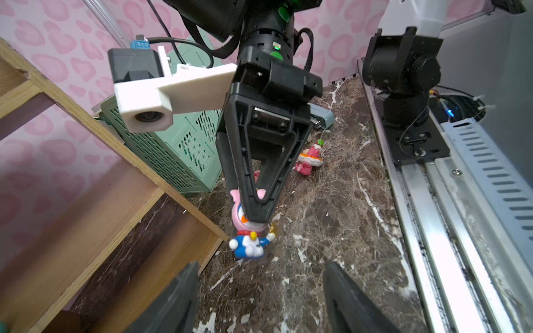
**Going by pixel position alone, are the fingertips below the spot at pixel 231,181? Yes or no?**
Yes.

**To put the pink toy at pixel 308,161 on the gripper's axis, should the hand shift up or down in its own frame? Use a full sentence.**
For pointing at the pink toy at pixel 308,161, the required vertical shift in the gripper frame is down.

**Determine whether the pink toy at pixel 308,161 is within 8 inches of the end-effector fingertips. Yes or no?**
No

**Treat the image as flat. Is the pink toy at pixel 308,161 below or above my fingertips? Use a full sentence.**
The pink toy at pixel 308,161 appears above the fingertips in the image.

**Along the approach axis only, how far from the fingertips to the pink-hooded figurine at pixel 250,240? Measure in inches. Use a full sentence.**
The forward distance from the fingertips along the tool axis to the pink-hooded figurine at pixel 250,240 is 1.2 inches.

